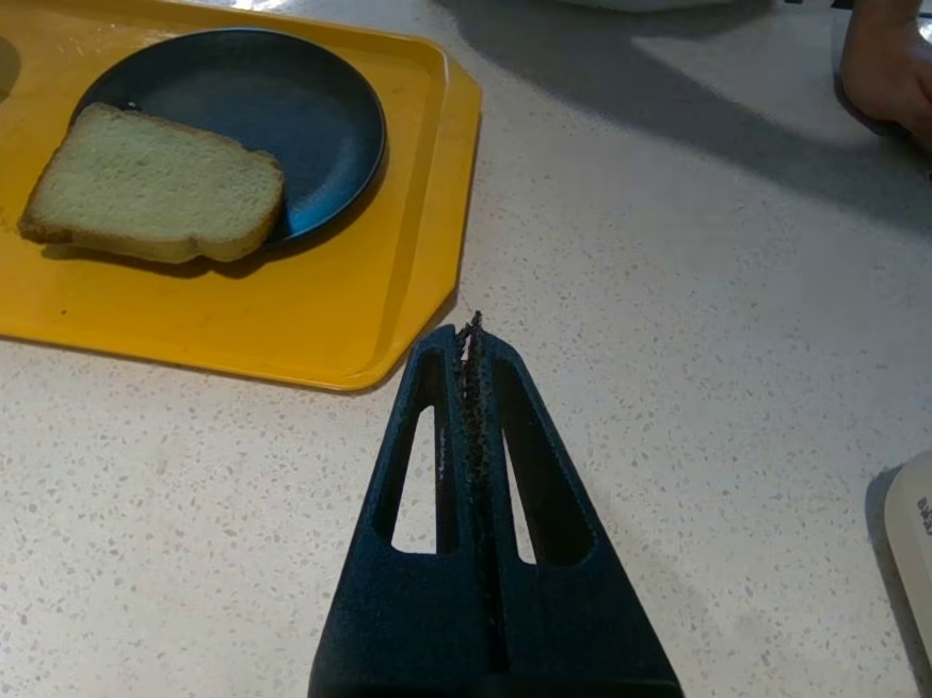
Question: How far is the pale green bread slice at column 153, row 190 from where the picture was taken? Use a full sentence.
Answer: In this image, the depth of the pale green bread slice at column 153, row 190 is roughly 39.6 cm.

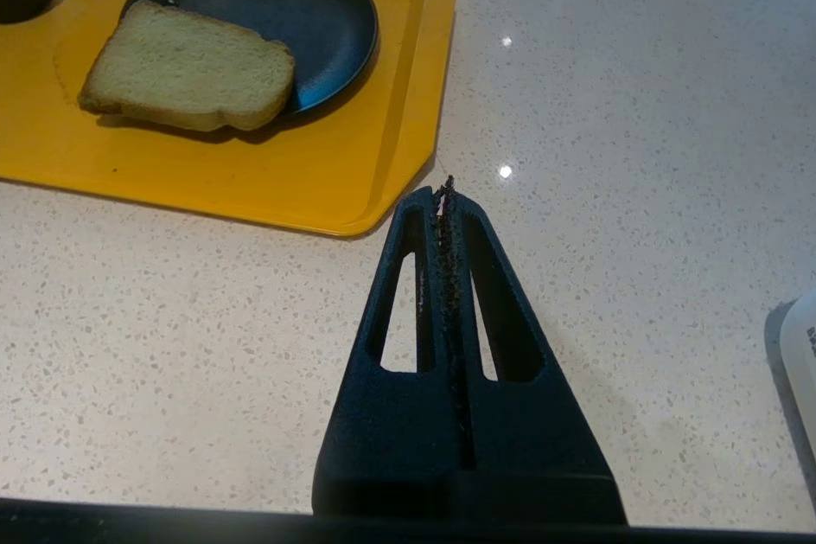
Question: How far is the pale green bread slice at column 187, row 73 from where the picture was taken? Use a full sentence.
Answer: In this image, the depth of the pale green bread slice at column 187, row 73 is roughly 39.4 cm.

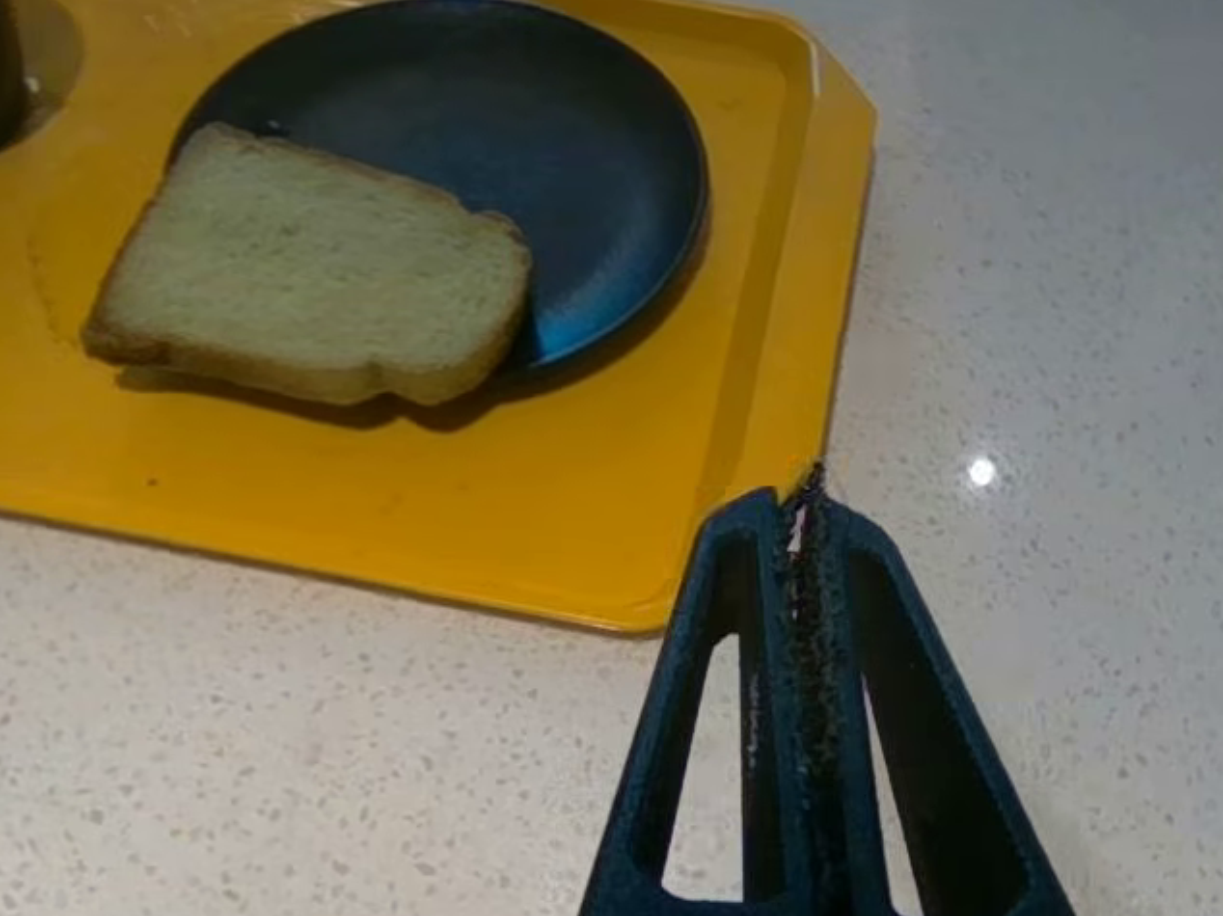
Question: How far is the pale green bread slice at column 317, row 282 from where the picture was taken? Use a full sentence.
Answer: In this image, the depth of the pale green bread slice at column 317, row 282 is roughly 42.1 cm.

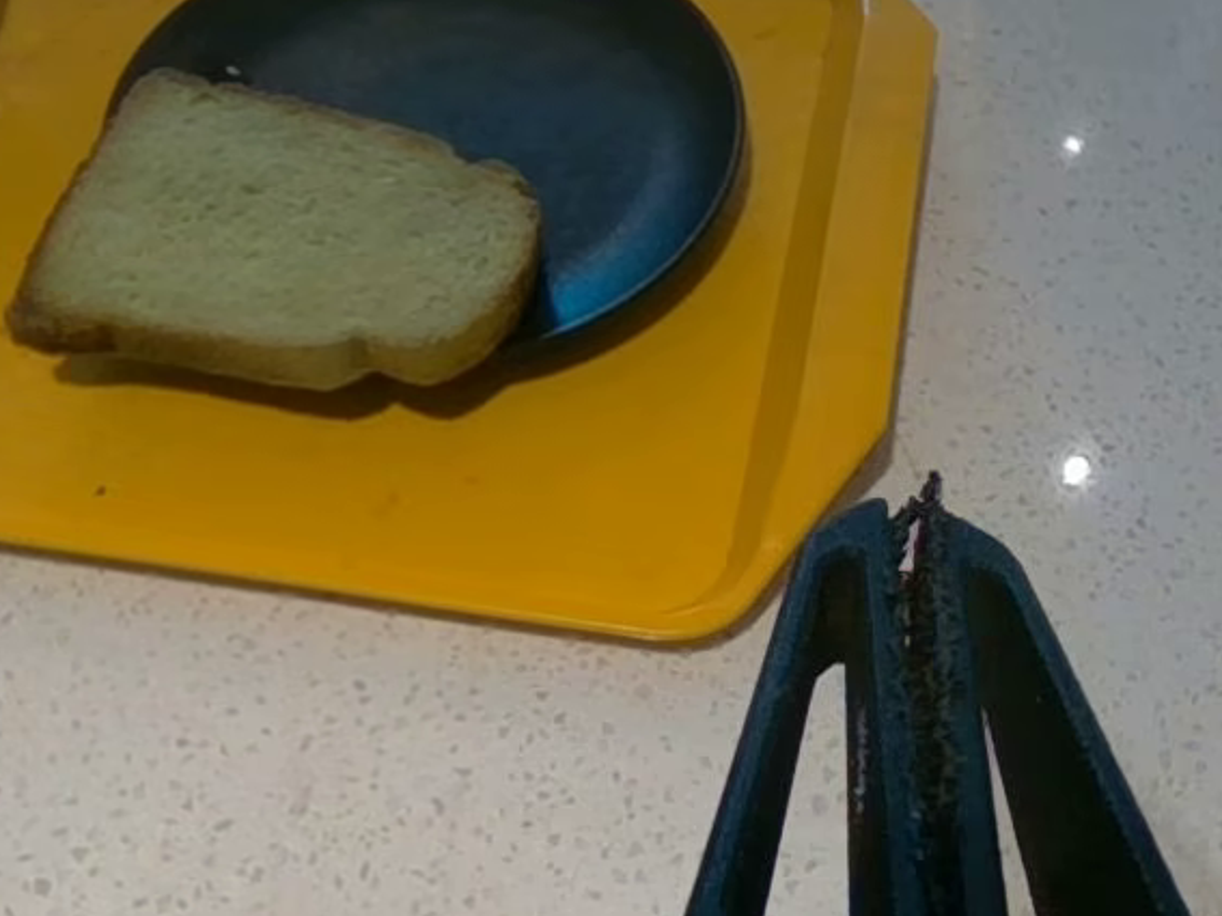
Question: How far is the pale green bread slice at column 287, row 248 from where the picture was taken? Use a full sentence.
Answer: In this image, the depth of the pale green bread slice at column 287, row 248 is roughly 39.7 cm.

